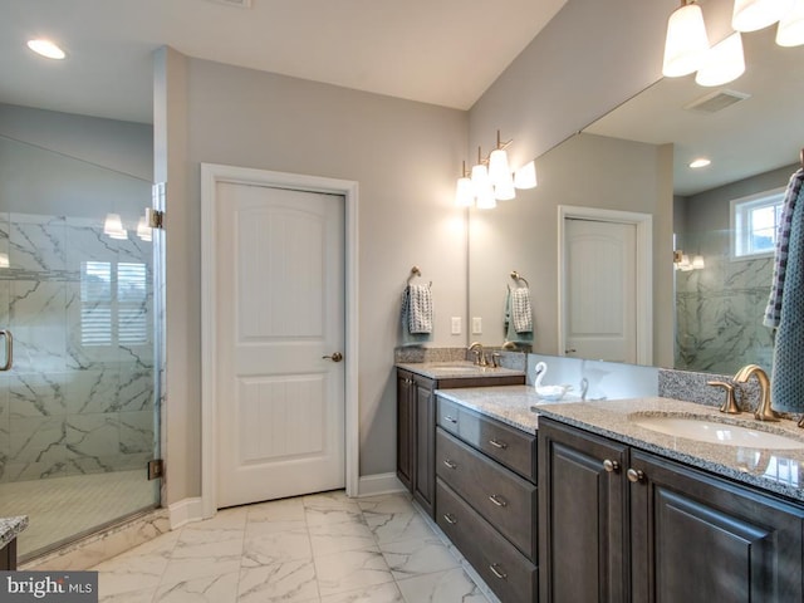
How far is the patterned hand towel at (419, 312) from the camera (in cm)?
268.0
